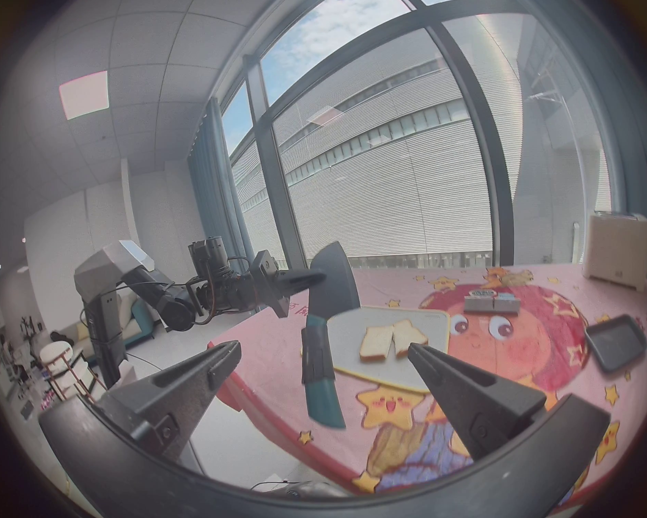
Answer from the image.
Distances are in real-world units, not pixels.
The point at (275,234) and the point at (197,190) sit about 187.2 cm from each other.
The distance from the camera to the point at (373,388) is 20.6 cm.
The z-distance from the camera to the point at (197,190) is 242.9 cm.
The point at (275,234) sits 180.4 cm from the camera.
In camera coordinates, the point at (285,371) has a depth of 27.5 cm.
